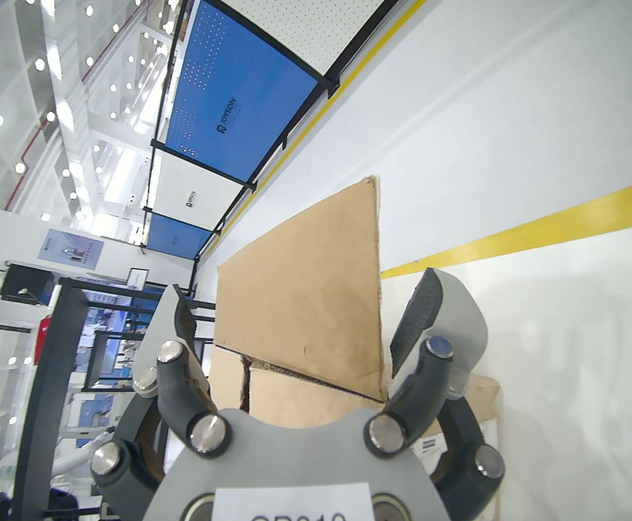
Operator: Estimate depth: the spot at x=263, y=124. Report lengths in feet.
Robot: 7.1
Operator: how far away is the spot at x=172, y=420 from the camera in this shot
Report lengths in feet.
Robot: 0.2
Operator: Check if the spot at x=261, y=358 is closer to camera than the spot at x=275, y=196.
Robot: Yes.
